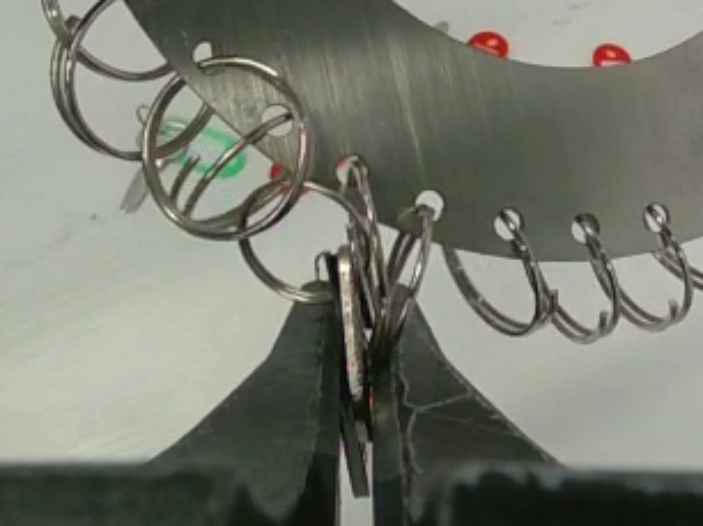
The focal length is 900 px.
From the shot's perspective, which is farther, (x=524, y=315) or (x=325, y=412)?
(x=524, y=315)

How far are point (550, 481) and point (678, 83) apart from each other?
10.3 cm

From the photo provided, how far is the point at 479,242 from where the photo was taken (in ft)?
0.386

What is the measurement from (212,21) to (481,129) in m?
0.037

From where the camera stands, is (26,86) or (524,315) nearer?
(524,315)

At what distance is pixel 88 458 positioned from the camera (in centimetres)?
38.3

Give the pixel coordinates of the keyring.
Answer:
[398,37]

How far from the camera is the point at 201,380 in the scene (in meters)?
0.397

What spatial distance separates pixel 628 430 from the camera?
39.4 centimetres

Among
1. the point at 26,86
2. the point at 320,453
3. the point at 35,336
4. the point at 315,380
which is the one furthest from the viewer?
the point at 26,86

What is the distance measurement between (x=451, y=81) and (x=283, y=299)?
0.303 meters

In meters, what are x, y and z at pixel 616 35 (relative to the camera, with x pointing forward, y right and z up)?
(0.482, 0.146, 0.125)

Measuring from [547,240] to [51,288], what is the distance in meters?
0.334

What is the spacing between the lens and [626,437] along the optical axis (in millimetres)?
393

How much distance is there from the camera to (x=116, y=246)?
421mm

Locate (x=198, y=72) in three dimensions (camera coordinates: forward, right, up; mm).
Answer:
(108, -19, 23)

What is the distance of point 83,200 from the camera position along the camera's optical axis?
430mm

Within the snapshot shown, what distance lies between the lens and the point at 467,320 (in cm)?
41.2
